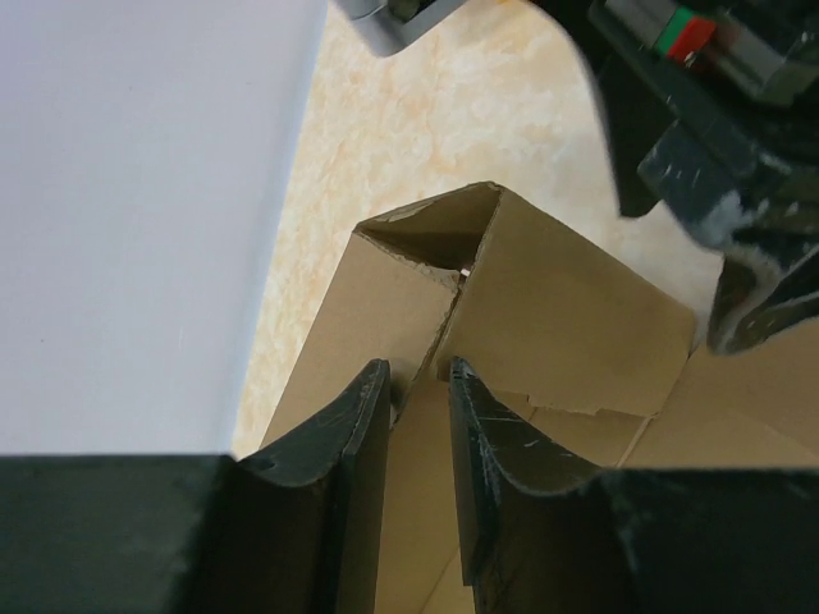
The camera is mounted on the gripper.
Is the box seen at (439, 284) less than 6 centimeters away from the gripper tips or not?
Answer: yes
